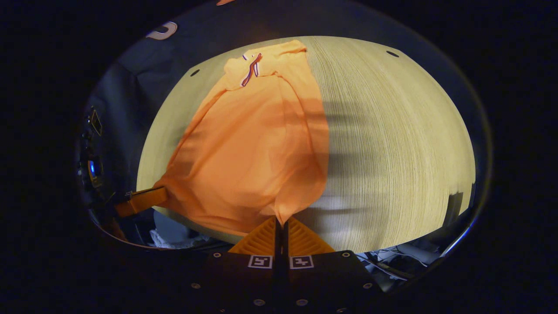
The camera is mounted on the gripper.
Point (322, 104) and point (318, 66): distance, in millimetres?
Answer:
That's roughly 148 mm.
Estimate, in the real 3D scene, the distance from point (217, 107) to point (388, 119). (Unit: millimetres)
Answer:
Just about 312 mm.
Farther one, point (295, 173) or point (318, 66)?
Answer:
It's point (318, 66).
